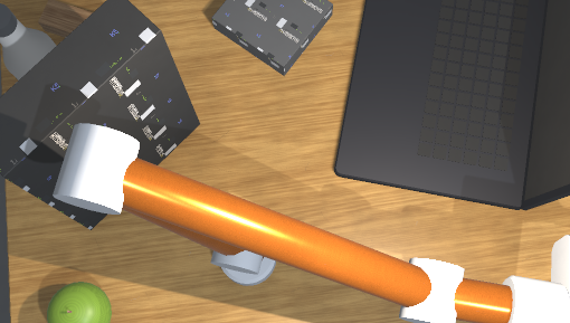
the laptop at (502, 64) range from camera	0.94 metres
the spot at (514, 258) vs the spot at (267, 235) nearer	The spot at (267, 235)
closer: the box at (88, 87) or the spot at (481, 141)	The box at (88, 87)
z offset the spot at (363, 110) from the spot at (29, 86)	0.27 metres
